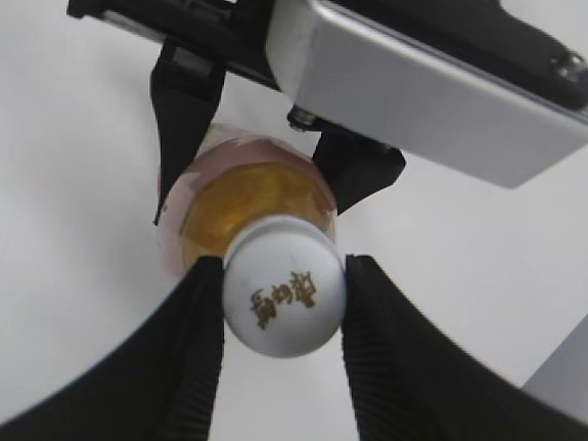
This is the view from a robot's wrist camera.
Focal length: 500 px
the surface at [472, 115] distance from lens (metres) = 0.11
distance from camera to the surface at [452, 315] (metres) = 0.42
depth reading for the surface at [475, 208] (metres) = 0.42
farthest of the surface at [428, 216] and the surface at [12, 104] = surface at [428, 216]
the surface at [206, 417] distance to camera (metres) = 0.10
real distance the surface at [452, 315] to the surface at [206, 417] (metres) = 0.35
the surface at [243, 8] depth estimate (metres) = 0.14
